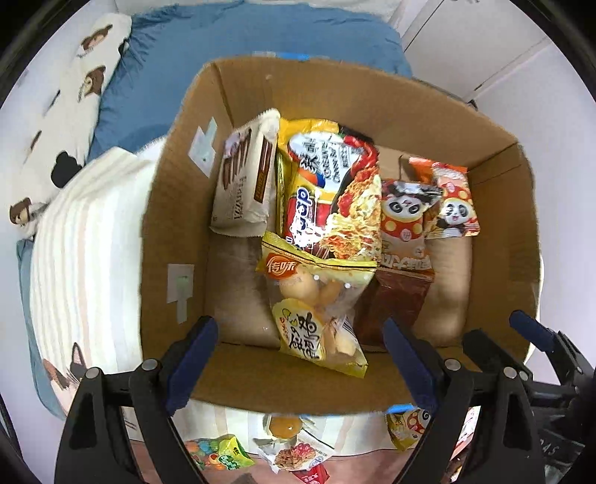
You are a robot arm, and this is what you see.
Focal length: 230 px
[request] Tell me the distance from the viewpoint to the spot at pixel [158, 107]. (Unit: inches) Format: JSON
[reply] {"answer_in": 20.5}
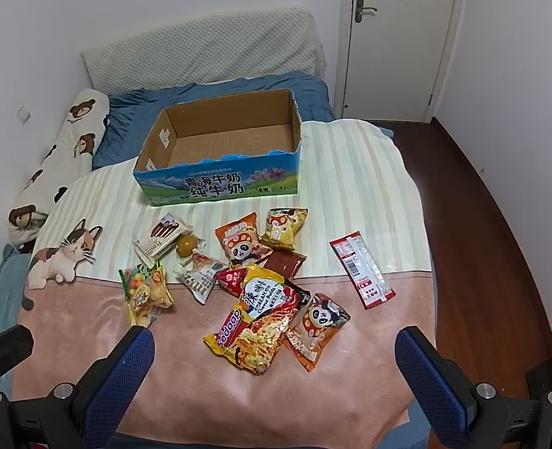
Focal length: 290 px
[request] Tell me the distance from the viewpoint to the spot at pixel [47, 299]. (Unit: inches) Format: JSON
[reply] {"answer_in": 18.1}
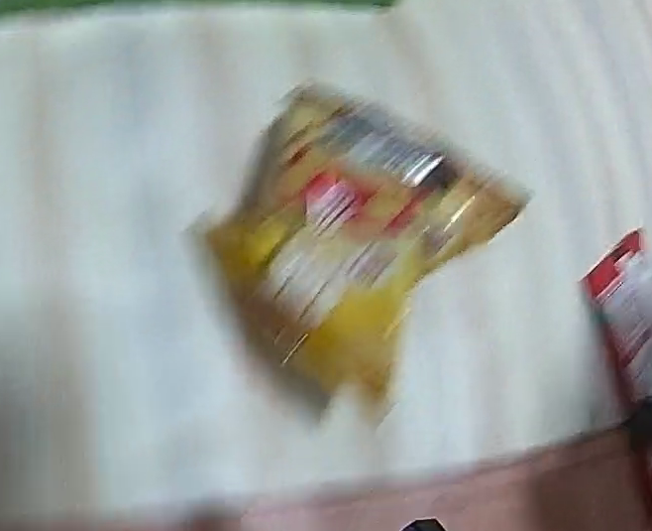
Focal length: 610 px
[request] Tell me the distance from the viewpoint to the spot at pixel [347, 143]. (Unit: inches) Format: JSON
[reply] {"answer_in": 8.1}
